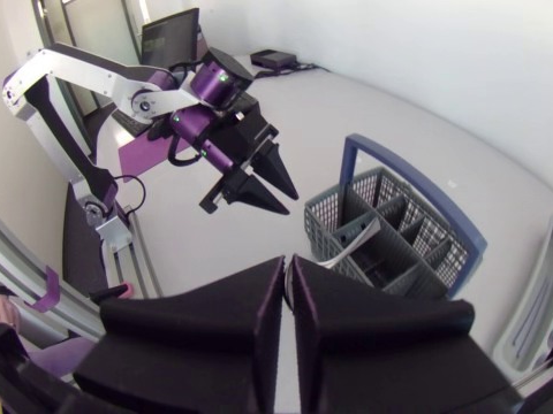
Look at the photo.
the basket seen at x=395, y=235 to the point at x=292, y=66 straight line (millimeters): 997
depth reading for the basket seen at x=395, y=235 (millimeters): 327
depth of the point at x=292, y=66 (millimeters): 1057
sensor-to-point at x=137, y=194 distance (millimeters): 623
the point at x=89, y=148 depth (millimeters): 2298
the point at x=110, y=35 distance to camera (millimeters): 2659
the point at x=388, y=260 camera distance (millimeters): 356
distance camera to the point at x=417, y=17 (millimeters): 543
